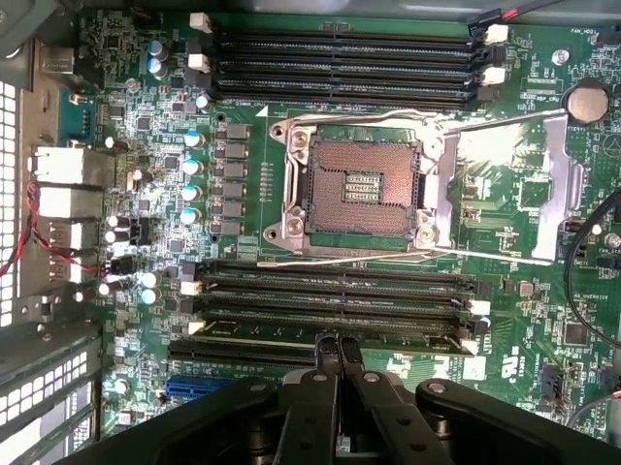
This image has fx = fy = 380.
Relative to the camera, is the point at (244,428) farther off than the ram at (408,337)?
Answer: no
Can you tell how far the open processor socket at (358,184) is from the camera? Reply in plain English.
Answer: Somewhere near 0.206 m.
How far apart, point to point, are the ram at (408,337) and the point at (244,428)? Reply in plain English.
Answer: About 0.130 m apart.
